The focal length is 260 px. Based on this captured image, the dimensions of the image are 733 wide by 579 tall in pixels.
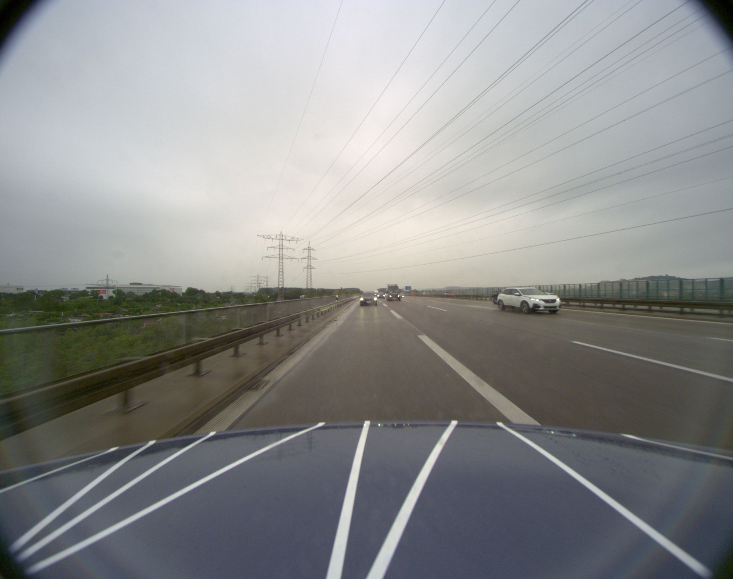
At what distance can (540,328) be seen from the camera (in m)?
9.80

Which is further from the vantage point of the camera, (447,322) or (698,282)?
(698,282)

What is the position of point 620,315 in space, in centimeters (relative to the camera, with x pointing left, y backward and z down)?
(-1318, -1343, 118)

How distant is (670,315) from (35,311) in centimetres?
4150

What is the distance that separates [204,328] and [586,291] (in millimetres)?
51960

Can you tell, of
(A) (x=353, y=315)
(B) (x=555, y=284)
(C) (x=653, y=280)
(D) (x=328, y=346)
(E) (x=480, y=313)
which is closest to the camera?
(D) (x=328, y=346)

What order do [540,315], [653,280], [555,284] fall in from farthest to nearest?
[555,284]
[653,280]
[540,315]

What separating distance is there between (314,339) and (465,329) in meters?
5.81

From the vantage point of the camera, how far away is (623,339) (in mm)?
7368

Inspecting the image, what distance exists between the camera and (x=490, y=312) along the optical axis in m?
16.7

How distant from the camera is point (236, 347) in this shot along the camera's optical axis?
17.2 feet

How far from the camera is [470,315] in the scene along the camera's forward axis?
1550 cm

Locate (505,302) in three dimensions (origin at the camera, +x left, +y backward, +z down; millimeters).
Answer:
(-9229, -17251, 675)

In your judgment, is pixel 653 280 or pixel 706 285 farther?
pixel 653 280

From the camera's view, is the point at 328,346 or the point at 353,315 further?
the point at 353,315

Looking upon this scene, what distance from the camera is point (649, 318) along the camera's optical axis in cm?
1197

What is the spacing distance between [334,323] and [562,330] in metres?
10.1

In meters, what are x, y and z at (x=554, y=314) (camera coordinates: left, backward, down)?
(-10.50, -14.46, 1.25)

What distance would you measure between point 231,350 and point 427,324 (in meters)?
8.84

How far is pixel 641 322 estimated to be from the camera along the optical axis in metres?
10.5

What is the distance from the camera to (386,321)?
13636 mm

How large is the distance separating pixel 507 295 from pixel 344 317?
11140 millimetres

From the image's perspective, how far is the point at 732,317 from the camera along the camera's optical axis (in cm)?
1057
